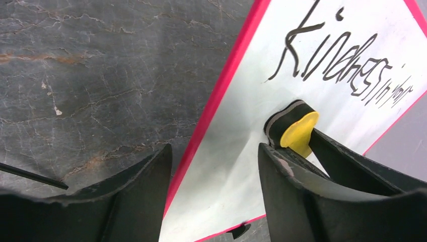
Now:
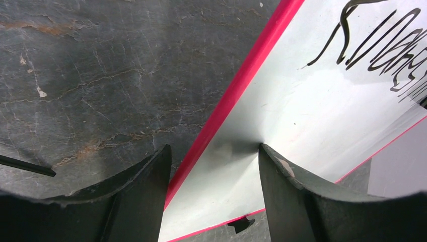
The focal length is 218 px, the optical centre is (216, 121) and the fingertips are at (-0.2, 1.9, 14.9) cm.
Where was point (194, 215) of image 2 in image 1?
[192, 220]
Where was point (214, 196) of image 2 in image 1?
[210, 201]
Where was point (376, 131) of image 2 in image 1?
[355, 132]
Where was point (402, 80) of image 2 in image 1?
[359, 86]
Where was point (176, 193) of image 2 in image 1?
[174, 197]
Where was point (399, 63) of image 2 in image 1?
[349, 72]
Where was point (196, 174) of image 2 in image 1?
[191, 177]
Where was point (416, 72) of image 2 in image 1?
[370, 78]
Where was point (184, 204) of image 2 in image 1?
[182, 209]
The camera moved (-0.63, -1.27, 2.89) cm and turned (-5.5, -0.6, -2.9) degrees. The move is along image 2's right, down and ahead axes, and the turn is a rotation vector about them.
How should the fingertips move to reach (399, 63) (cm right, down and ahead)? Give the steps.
Same point in image 1: (349, 72)
Lens distortion: small
Corrected for the turn = (349, 72) rotated by (5.5, 0.6, 2.9) degrees = (359, 56)
Disparity in x = 359 - 399 = -40 px
Pixels from centre = 359 - 216 = 143 px
Depth = (focal length * move right - pixels from centre * move ahead) / disparity = (218 * (-0.63) - 143 * 2.89) / (-40) = (-137.34 - 413.27) / (-40) = -550.61 / (-40) = 13.8 cm
Right of the camera = (x - centre x) * depth / focal length = (399 - 216) * 13.8 / 218 = 11.6 cm
Down from the camera = (y - centre y) * depth / focal length = (63 - 121) * 13.8 / 218 = -3.7 cm
From the fingertips = (right, down, depth) - fingertips = (11.6, -3.7, 13.8) - (-0.2, 1.9, 14.9) = (11.8, -5.6, -1.1) cm
Between the fingers? no
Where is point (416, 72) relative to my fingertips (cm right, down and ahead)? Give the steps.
Same point in image 1: (370, 78)
Lens distortion: small
Corrected for the turn = (370, 78) rotated by (5.5, 0.6, 2.9) degrees = (380, 64)
Disparity in x = 380 - 416 = -36 px
Pixels from centre = 380 - 216 = 164 px
Depth = (focal length * move right - pixels from centre * move ahead) / disparity = (218 * (-0.63) - 164 * 2.89) / (-36) = (-137.34 - 473.96) / (-36) = -611.3 / (-36) = 17.0 cm
Right of the camera = (x - centre x) * depth / focal length = (416 - 216) * 17.0 / 218 = 15.6 cm
Down from the camera = (y - centre y) * depth / focal length = (72 - 121) * 17.0 / 218 = -3.8 cm
From the fingertips = (right, down, depth) - fingertips = (15.6, -3.8, 17.0) - (-0.2, 1.9, 14.9) = (15.8, -5.7, 2.1) cm
Between the fingers? no
